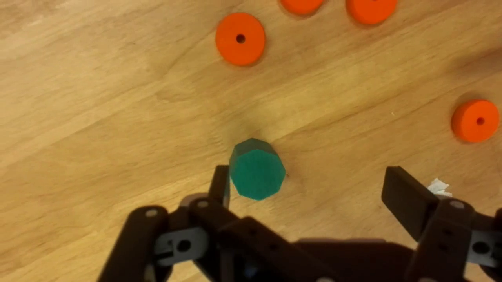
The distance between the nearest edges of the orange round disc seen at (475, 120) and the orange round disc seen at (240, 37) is 17.4 centimetres.
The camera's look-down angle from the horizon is 77 degrees.
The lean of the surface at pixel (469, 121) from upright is 89 degrees.
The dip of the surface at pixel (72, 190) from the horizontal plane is 0 degrees.
